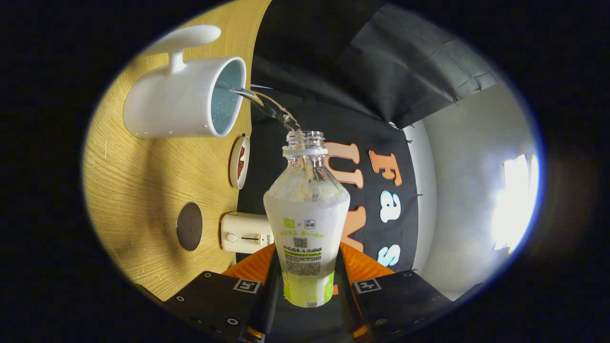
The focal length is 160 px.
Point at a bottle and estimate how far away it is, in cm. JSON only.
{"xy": [306, 199], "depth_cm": 8.0}
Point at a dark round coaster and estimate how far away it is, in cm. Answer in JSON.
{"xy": [189, 225], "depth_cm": 14.3}
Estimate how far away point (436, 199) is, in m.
1.872
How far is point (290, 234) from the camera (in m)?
0.086
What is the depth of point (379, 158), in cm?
104.2
